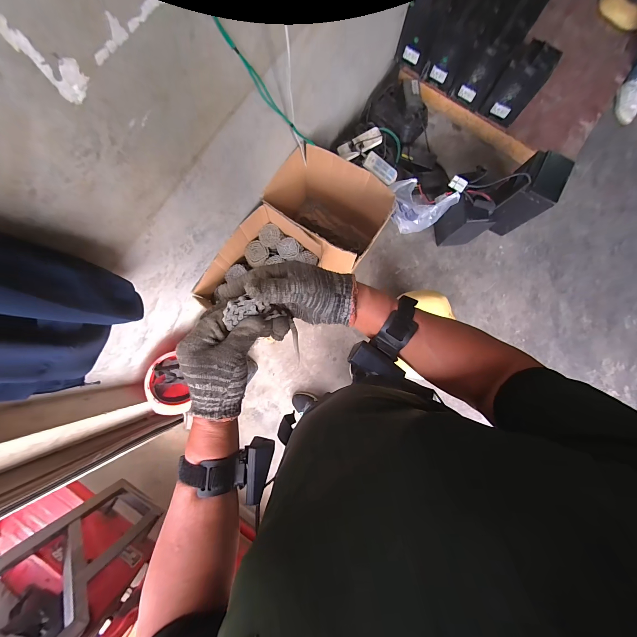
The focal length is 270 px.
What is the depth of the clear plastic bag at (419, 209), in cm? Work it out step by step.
Opposite edges: (394, 196), (460, 196)
Real size ≈ 31.4 cm
Apparent size = 460 - 394 = 66 px
Depth = focal length · real size / apparent size = 270 · 31.4 / 66 = 128.5 cm
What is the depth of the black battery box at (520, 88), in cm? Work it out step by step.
Opposite edges: (546, 42), (495, 122)
Real size ≈ 43.5 cm
Apparent size = √((546 - 495)² + (122 - 42)²) = 95 px
Depth = focal length · real size / apparent size = 270 · 43.5 / 95 = 123.6 cm
